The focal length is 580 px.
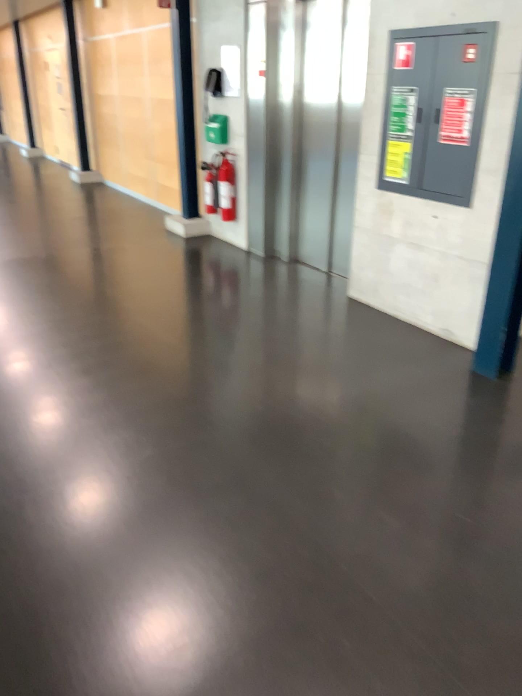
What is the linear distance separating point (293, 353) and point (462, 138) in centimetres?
157

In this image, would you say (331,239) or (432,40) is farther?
(331,239)

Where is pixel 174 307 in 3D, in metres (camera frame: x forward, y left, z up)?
(4.27, 0.63, 0.24)

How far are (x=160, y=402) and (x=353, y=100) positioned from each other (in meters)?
2.86

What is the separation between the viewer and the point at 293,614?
1.80 m

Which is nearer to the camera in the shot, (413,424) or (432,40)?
(413,424)

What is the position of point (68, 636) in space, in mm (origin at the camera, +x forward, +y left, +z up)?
(1726, 569, -877)

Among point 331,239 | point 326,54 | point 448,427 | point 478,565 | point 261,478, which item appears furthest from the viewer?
point 331,239

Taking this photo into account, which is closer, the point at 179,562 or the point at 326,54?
the point at 179,562

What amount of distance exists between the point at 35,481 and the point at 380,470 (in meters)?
1.44

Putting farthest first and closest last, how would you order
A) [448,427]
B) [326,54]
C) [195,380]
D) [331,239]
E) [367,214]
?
[331,239], [326,54], [367,214], [195,380], [448,427]

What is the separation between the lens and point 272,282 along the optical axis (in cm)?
483

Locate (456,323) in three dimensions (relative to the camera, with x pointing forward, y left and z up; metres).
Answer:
(3.63, -1.23, 0.11)

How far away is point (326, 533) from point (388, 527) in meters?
0.24

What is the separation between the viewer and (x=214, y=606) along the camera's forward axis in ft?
5.99

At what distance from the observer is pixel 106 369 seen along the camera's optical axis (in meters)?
3.34

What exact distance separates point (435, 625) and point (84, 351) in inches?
101

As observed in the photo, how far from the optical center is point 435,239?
3.65 metres

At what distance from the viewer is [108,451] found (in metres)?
2.59

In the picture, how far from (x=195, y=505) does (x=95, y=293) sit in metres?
2.76

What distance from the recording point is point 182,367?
3371mm

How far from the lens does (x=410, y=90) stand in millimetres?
3562

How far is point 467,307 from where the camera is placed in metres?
3.54
